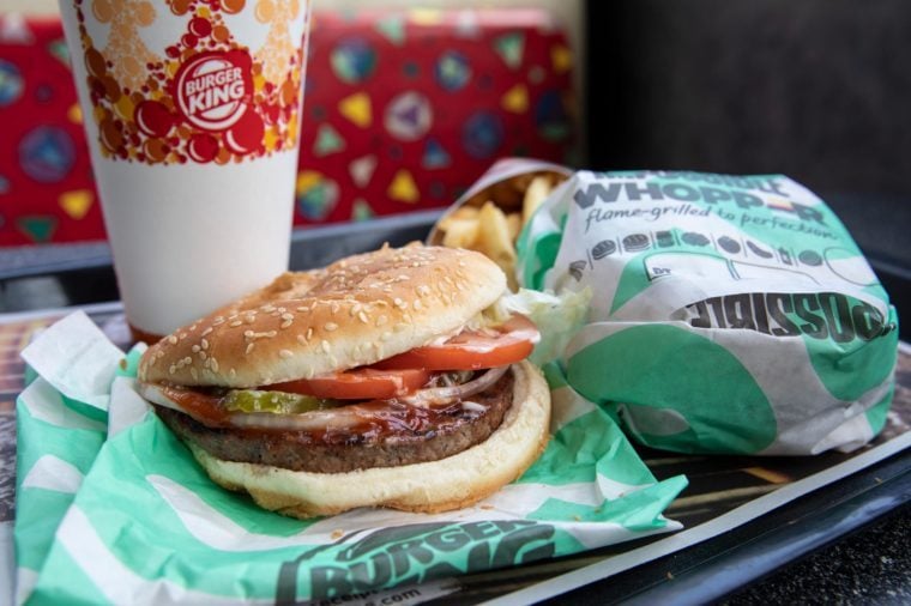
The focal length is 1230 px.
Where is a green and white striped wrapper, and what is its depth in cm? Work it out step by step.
Location: (260, 555)
Edge pixels: (20, 492), (677, 526)
Size in the image = sqrt((677 - 20)^2 + (526 - 492)^2) = 658 px
Actual size: about 18.6 cm
Depth = focal length * actual size / size in the image = 1230 * 18.6 / 658 = 34.8 cm
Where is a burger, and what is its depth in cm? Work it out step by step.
Location: (357, 385)
Edge pixels: (145, 395), (541, 377)
Size in the image = sqrt((541 - 145)^2 + (395 - 377)^2) = 396 px
Actual size: about 11.9 cm
Depth = focal length * actual size / size in the image = 1230 * 11.9 / 396 = 37.0 cm
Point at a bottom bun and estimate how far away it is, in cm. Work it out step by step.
Location: (405, 480)
Edge pixels: (215, 480), (549, 434)
Size in the image = sqrt((549 - 215)^2 + (480 - 434)^2) = 337 px
Actual size: about 9.9 cm
Depth = focal length * actual size / size in the image = 1230 * 9.9 / 337 = 36.1 cm
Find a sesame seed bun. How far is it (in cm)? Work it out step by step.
Location: (330, 320)
Edge pixels: (139, 370), (502, 273)
Size in the image = sqrt((502 - 139)^2 + (370 - 273)^2) = 376 px
Actual size: about 11.4 cm
Depth = focal length * actual size / size in the image = 1230 * 11.4 / 376 = 37.3 cm
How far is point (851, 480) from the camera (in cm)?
38.1
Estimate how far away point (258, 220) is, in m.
0.457
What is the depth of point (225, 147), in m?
0.434
